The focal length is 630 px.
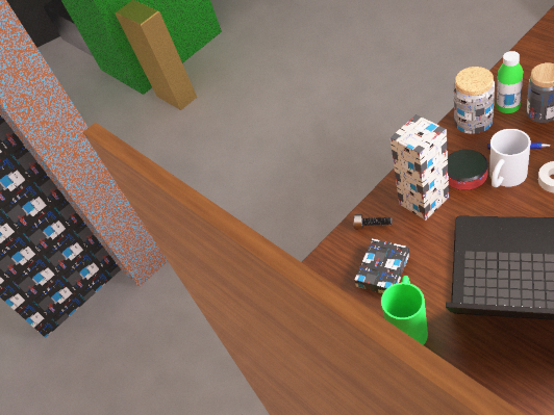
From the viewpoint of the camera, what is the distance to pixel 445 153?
115.0 centimetres

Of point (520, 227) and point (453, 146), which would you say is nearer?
point (520, 227)

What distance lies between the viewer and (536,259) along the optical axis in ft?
3.639

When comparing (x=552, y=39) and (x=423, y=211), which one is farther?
(x=552, y=39)

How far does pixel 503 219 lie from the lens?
1.177m

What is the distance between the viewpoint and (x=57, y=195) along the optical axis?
83.10 inches

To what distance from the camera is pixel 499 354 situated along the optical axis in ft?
3.390

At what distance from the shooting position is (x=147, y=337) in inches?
88.82

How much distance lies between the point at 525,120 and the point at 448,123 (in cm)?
15.5

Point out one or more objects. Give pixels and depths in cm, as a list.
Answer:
- bottle (509, 83): 129.1 cm
- laptop (530, 267): 110.2 cm
- jar (545, 93): 124.7 cm
- mug (406, 306): 108.0 cm

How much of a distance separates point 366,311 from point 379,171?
2.001 m

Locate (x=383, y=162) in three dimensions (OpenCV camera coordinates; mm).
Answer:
(422, -177, 2507)

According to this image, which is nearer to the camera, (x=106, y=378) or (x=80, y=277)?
(x=106, y=378)

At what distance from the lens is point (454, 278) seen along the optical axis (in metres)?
1.125

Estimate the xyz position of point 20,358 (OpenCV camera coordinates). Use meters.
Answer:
(-0.951, 0.559, 2.330)

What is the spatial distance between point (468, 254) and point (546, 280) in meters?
0.137

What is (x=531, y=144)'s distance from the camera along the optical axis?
1272mm

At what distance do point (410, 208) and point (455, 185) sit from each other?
0.100m
